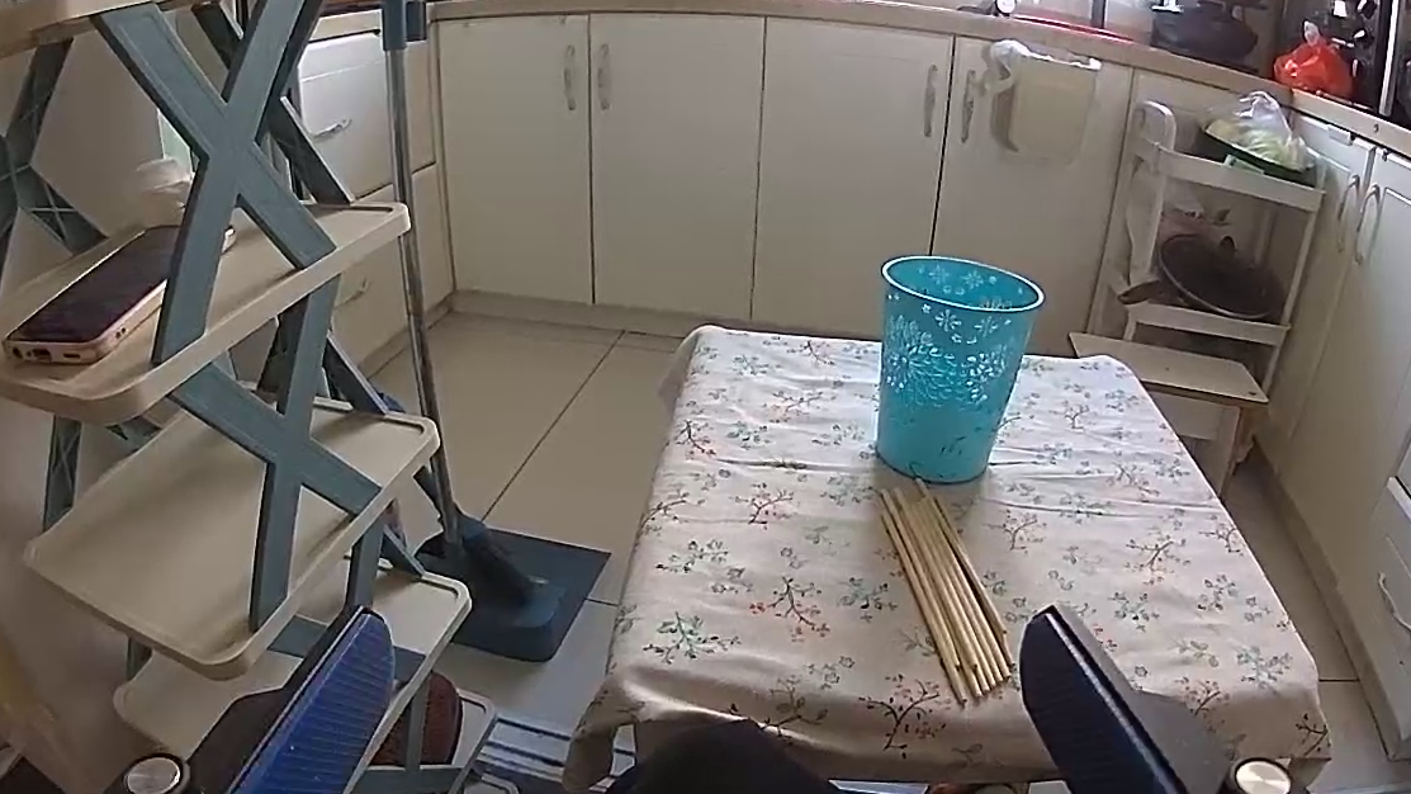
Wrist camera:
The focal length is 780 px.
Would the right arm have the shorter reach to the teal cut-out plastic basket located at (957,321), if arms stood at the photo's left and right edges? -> yes
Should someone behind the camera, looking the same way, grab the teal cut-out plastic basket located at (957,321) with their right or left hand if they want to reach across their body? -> left
